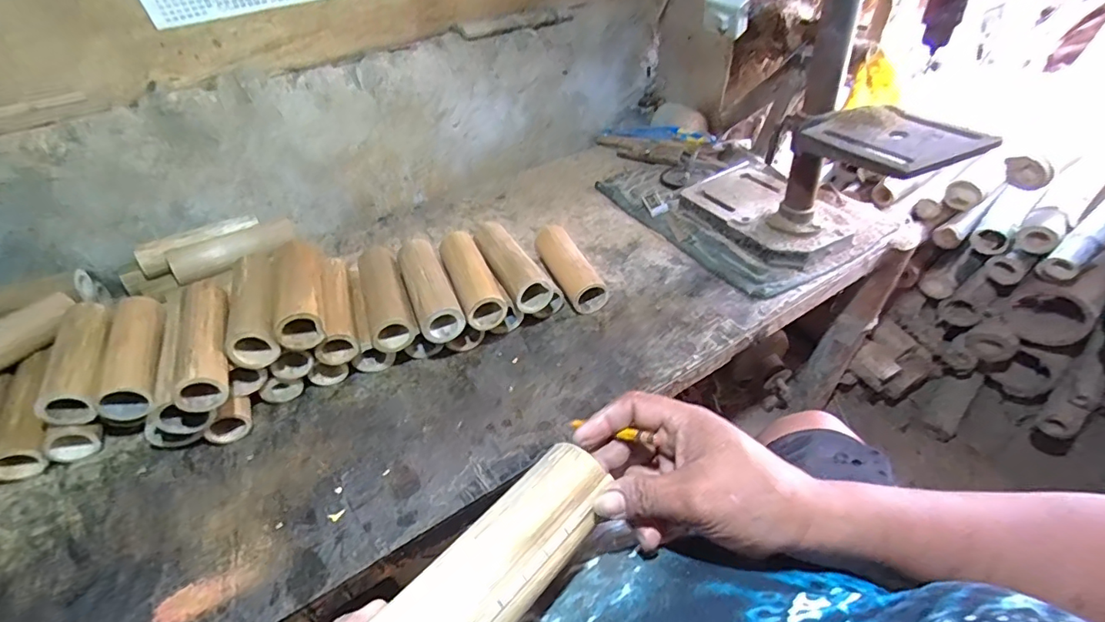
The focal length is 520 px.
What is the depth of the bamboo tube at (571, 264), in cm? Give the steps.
Edges: (541, 228), (598, 310)
Real span ≈ 16.0 cm
Apparent span = √((598 − 541)² + (310 − 228)²) = 100 px
Depth = focal length × real span / apparent span = 520 × 16.0 / 100 = 83.2 cm
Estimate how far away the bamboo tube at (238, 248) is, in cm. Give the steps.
Edges: (170, 270), (294, 229)
Real span ≈ 21.0 cm
Apparent span = √((294 − 170)² + (270 − 229)²) = 131 px
Depth = focal length × real span / apparent span = 520 × 21.0 / 131 = 83.4 cm
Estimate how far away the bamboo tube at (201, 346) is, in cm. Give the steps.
Edges: (201, 281), (201, 413)
Real span ≈ 15.5 cm
Apparent span = 413 − 281 = 132 px
Depth = focal length × real span / apparent span = 520 × 15.5 / 132 = 61.1 cm
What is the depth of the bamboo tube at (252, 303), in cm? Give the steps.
Edges: (246, 256), (255, 370)
Real span ≈ 14.6 cm
Apparent span = √((255 − 246)² + (370 − 256)²) = 114 px
Depth = focal length × real span / apparent span = 520 × 14.6 / 114 = 66.6 cm
